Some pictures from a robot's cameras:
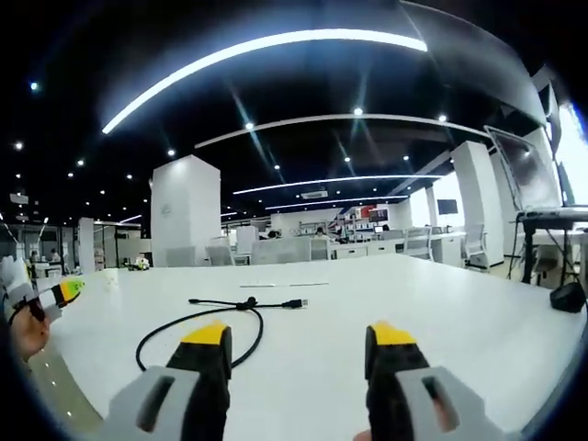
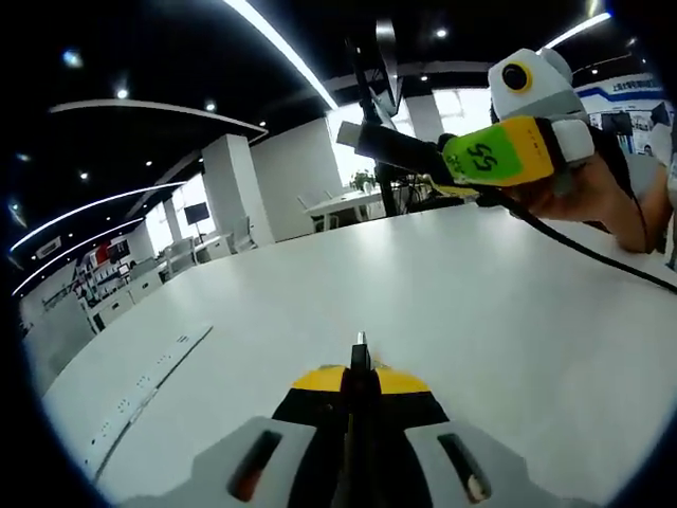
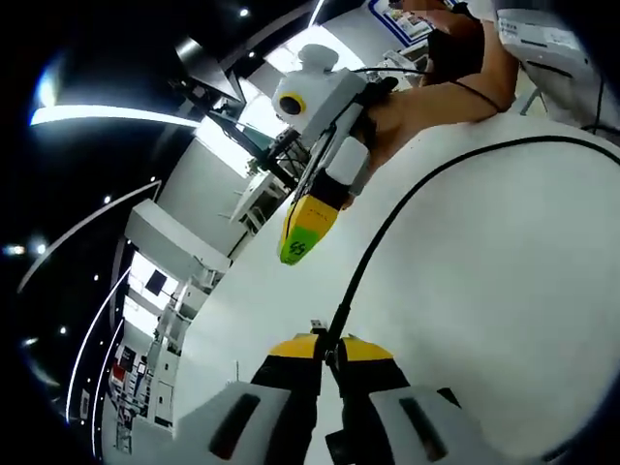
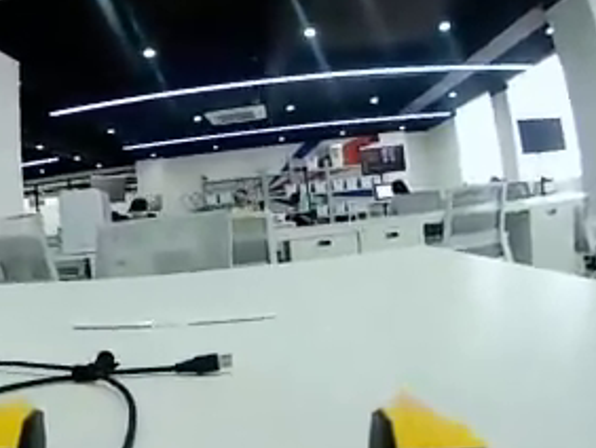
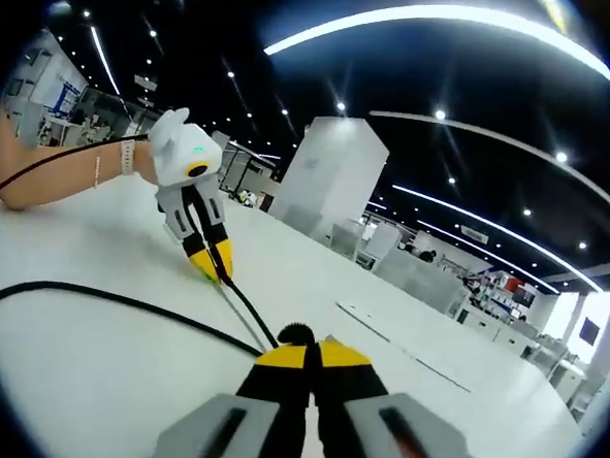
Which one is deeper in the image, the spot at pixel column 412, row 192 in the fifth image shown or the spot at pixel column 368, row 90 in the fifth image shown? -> The more distant is the spot at pixel column 412, row 192 in the fifth image shown.
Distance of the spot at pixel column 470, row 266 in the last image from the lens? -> I'd estimate 403 cm.
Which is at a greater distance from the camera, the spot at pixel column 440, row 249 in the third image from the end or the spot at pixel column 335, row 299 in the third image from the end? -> That's the spot at pixel column 335, row 299 in the third image from the end.
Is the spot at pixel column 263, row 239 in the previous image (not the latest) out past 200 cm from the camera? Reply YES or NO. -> YES
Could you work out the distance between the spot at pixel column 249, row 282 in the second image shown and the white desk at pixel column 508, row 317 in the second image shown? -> My estimate is 38 cm.
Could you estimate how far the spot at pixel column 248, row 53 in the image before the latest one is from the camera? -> Looks like 473 cm.
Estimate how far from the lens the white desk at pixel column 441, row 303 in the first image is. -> About 26 cm from the camera.
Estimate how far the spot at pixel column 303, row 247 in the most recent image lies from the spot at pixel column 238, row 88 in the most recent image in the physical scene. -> roughly 439 cm
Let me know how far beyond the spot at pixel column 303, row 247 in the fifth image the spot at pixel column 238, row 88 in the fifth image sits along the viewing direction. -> About 285 cm further away.
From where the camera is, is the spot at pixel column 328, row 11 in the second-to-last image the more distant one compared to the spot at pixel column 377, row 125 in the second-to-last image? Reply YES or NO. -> NO
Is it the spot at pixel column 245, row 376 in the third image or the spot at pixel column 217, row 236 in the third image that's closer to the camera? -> I'd say the spot at pixel column 245, row 376 in the third image.
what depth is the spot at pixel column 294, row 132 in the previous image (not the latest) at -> Estimated at 549 cm.
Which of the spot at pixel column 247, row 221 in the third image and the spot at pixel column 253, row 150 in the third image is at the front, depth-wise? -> Should be the spot at pixel column 253, row 150 in the third image.
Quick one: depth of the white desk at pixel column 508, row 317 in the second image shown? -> I'd say 13 cm.
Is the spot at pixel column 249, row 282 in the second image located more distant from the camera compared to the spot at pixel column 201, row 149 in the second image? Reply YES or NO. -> NO
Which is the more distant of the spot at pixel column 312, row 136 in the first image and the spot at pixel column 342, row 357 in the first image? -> The spot at pixel column 312, row 136 in the first image is deeper.
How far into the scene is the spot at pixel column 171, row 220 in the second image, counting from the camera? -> 508 cm.
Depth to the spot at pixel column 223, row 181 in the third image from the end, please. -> The depth is 413 cm.
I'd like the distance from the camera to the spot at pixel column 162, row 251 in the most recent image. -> I'd estimate 25 cm.
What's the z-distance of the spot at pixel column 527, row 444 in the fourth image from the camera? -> That's 20 cm.
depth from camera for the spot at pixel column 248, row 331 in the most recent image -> 19 cm, roughly.
